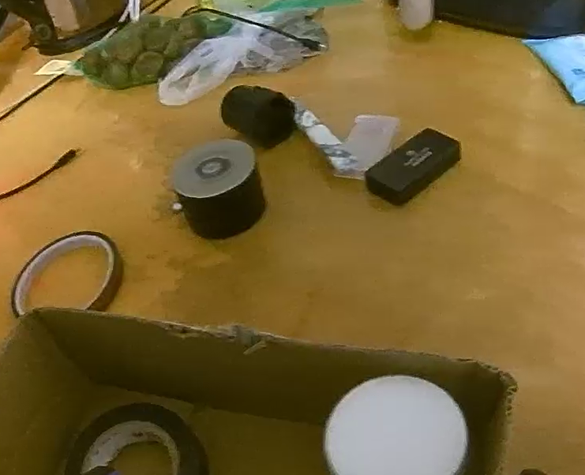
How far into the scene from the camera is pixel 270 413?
28.3 cm

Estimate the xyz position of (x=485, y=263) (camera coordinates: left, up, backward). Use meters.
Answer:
(-0.115, -0.013, -0.340)

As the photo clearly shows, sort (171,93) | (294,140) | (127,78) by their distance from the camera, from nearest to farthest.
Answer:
(294,140) → (171,93) → (127,78)

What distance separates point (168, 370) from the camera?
0.921ft

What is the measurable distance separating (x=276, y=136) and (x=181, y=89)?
135mm

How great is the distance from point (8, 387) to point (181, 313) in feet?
0.404

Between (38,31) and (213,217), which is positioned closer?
(213,217)

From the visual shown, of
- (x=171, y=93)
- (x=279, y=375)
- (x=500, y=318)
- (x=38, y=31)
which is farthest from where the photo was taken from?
(x=38, y=31)

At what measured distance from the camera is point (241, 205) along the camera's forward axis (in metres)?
0.384

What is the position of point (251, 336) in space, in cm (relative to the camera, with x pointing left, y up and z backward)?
(1.7, -4.1, -24.2)

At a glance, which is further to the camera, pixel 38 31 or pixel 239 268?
pixel 38 31

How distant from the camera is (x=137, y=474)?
0.904 feet

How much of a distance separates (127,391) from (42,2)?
0.584 meters

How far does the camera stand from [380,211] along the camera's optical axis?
387 mm

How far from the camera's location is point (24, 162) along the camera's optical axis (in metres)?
0.537

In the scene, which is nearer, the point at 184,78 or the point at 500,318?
the point at 500,318

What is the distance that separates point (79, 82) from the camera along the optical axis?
2.086 feet

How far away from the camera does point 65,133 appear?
555mm

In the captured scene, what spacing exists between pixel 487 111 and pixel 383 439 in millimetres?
323

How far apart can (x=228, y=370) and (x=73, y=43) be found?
0.609m

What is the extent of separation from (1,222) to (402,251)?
0.342 m

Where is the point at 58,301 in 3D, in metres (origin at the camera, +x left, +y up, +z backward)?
(0.163, -0.040, -0.389)

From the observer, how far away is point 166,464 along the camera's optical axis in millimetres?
277
